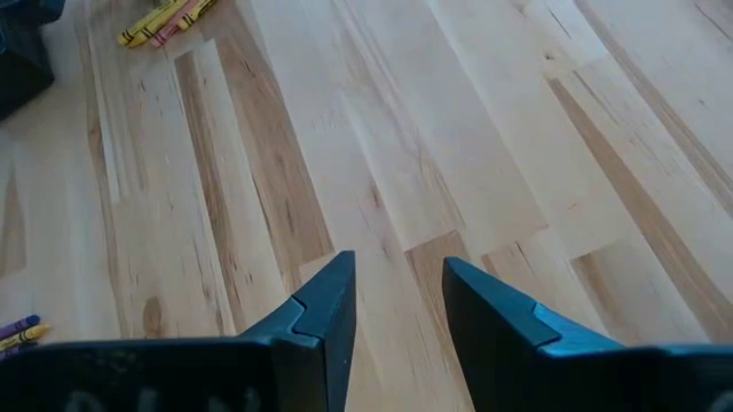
- Say how the jaws should travel, in their own frame, to arrive at the yellow crayon at (34, 332). Reply in plain English.
- It's 0.285 m left, 0.146 m down and 0.147 m forward.
